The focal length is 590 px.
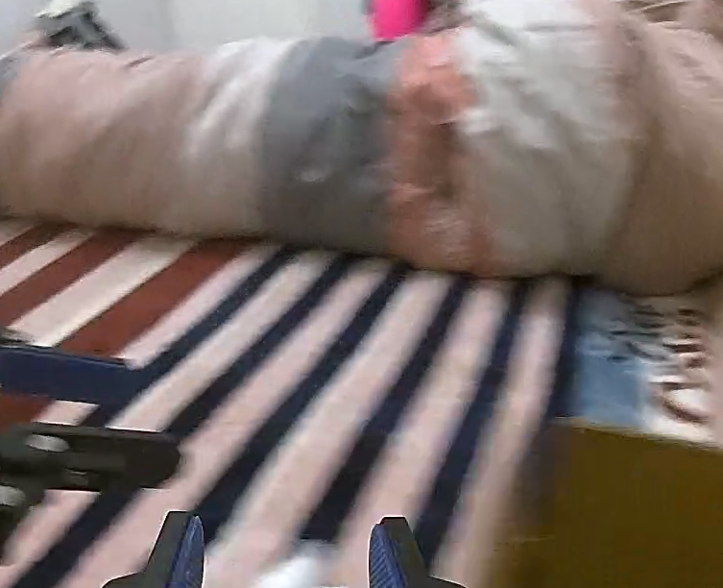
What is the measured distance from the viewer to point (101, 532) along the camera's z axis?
0.34 meters

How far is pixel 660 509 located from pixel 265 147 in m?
0.55

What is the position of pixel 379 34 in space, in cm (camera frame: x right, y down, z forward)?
(11.5, -120.2, 255.1)

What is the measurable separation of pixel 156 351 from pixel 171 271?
162 mm

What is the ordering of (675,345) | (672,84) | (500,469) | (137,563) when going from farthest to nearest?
1. (675,345)
2. (672,84)
3. (500,469)
4. (137,563)

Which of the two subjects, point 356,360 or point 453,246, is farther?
point 453,246

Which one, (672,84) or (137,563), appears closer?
(137,563)

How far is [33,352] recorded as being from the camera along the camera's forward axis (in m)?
0.18

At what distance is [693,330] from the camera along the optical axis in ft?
1.88

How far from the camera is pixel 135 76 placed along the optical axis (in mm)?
687

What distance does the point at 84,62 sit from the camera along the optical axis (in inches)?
28.18

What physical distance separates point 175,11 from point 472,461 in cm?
355.7

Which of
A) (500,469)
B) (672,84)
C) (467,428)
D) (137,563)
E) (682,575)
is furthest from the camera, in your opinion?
(672,84)

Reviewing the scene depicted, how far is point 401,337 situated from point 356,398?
10.1cm

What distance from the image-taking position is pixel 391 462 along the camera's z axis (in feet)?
1.35

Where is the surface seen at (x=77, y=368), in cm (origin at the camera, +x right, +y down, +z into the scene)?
(-10.2, 2.5, 19.4)

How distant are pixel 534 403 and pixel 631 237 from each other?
0.752ft

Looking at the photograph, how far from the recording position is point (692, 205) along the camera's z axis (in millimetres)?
525

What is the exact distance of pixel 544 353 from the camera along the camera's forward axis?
541mm

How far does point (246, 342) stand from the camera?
0.54 m

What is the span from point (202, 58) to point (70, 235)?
0.30 m

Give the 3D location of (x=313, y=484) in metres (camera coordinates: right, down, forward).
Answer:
(-0.031, 0.129, 0.387)

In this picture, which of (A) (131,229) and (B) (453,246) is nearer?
(B) (453,246)
